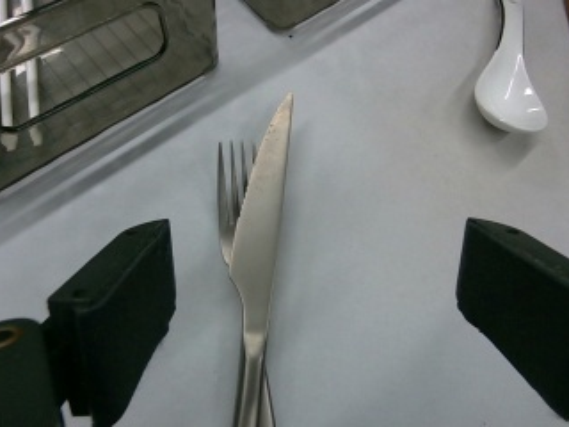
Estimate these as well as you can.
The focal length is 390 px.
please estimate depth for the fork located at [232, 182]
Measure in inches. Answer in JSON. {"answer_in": 7.5}
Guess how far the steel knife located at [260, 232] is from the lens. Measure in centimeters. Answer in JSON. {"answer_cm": 17.5}
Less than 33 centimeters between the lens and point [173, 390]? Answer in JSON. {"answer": true}
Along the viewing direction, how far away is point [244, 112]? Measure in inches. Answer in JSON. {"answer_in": 8.7}
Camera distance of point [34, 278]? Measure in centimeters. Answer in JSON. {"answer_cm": 17.7}
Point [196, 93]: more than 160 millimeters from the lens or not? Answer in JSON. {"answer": true}
